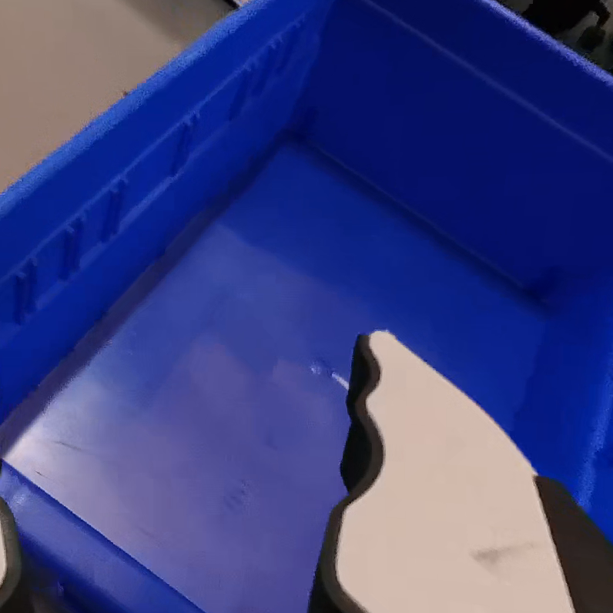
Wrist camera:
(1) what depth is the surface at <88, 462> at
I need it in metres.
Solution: Roughly 0.219 metres.
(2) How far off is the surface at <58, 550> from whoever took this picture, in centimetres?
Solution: Roughly 15.3 centimetres.
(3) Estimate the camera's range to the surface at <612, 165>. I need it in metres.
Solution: Roughly 0.332 metres.
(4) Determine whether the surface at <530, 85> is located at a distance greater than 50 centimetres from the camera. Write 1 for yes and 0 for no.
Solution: 0
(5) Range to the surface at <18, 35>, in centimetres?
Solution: Roughly 32.8 centimetres.
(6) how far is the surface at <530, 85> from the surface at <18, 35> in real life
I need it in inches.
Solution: Roughly 10.2 inches.
